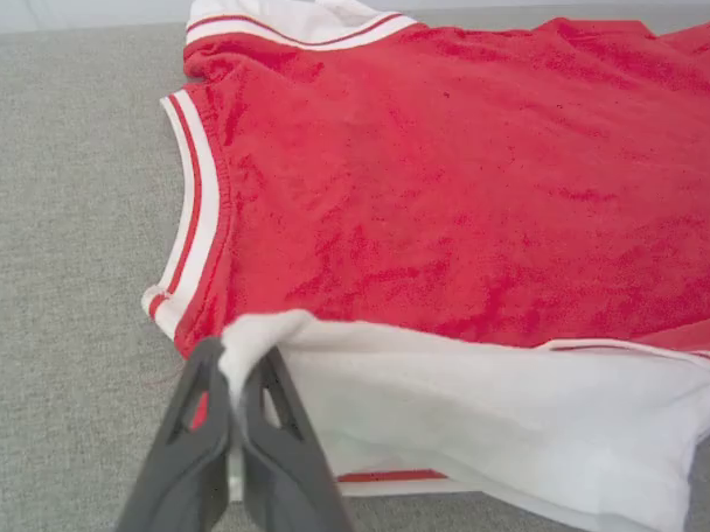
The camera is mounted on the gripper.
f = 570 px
Prompt: Please tell me the depth of pixel (258, 254) as seen from the camera.
Response: approx. 24.3 cm

Prompt: What's farther from the viewpoint: pixel (387, 296) or pixel (463, 60)?
Response: pixel (463, 60)

Prompt: What distance separates pixel (15, 436) from the camera?
Response: approx. 18.1 cm

Prompt: Is pixel (166, 491) in excess of 4 cm from the lens? (Y/N)
Response: Y

Prompt: What's the distance to pixel (43, 53) from the camera position?
Response: approx. 35.7 cm

Prompt: What is the distance between the camera and pixel (58, 270)?
Response: approx. 22.5 cm

